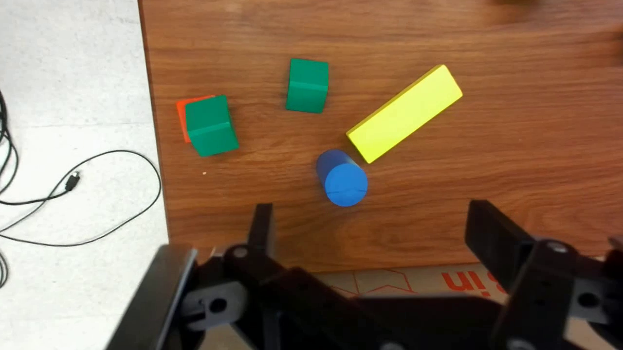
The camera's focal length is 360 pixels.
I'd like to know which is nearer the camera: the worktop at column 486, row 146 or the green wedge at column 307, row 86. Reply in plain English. Of the worktop at column 486, row 146 and the green wedge at column 307, row 86, the shallower in depth is the green wedge.
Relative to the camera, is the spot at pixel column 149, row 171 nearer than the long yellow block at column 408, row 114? Nope
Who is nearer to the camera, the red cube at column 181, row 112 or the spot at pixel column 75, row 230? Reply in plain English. Comparing the red cube at column 181, row 112 with the spot at pixel column 75, row 230, the nearer to the camera is the red cube at column 181, row 112.
